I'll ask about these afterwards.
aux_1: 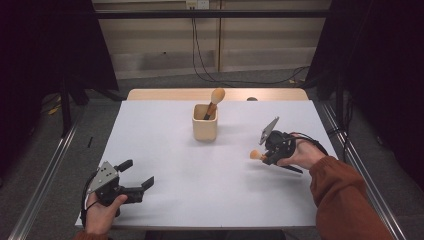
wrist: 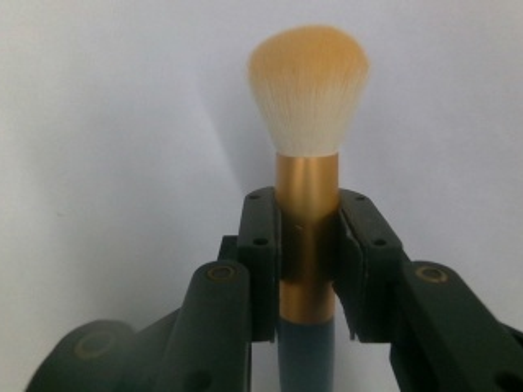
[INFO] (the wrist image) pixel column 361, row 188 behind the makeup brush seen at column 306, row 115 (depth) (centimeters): 7.5
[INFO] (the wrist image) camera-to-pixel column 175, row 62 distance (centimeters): 14.0
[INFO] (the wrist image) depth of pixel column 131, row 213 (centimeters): 14.1
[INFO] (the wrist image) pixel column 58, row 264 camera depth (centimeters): 14.0
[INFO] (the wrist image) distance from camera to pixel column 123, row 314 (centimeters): 14.1
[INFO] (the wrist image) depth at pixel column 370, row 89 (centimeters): 14.1
